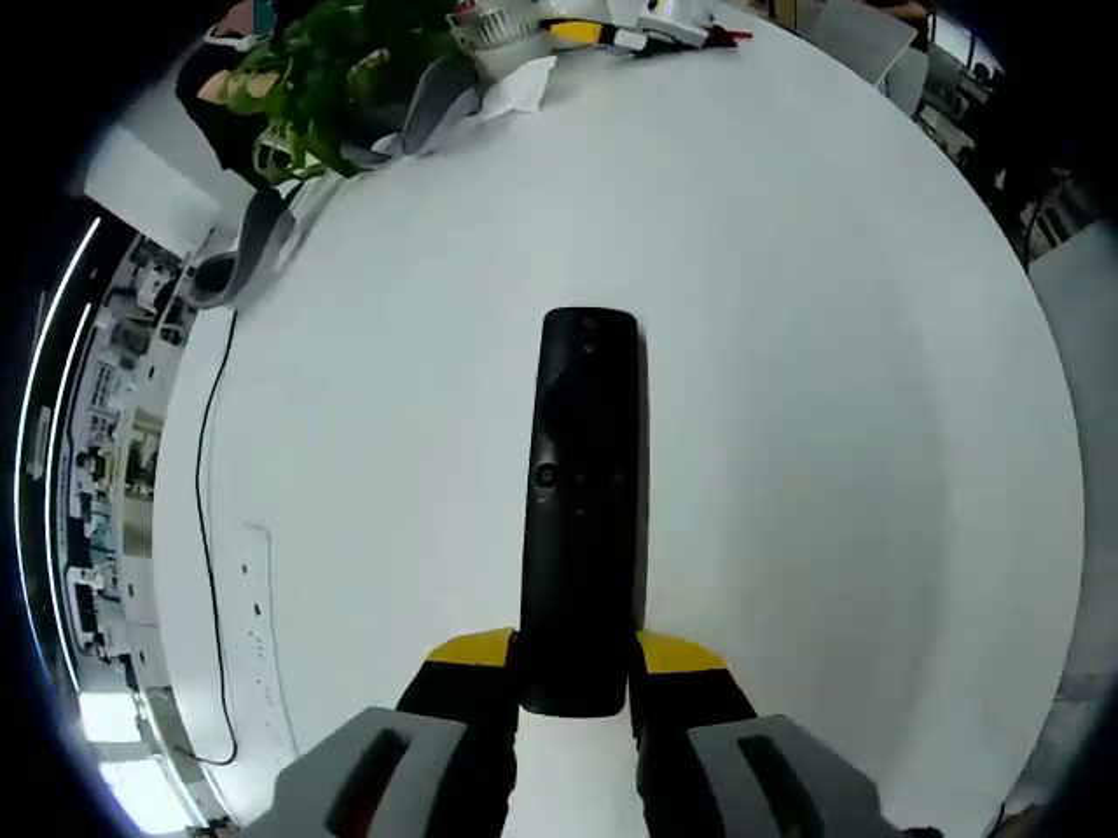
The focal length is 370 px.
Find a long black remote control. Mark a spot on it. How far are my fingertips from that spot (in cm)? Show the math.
Where the fingertips would meet: pixel (570, 588), depth ≈ 12.4 cm
Long black remote control: pixel (577, 638), depth ≈ 10.1 cm
Forward = object depth - fingertip depth = 10.1 - 12.4 = -2.3 cm
Right of the fingertips ≈ 0.2 cm
Down from the fingertips ≈ 0.7 cm
Total distance = sqrt(forward^2 + right^2 + down^2) = sqrt((-2.3)^2 + 0.2^2 + 0.7^2) = 2.4 cm
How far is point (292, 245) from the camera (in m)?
0.267
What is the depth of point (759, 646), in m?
0.108
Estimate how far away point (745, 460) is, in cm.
12.4
